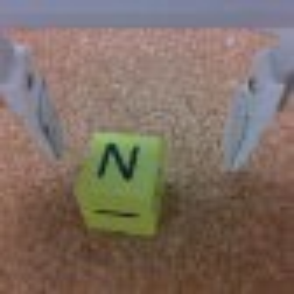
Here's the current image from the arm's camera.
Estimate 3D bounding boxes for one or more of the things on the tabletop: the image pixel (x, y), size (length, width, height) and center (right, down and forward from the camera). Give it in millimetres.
yellow cube: [120, 183], [36, 35, 34], [-10, 19, 179] mm

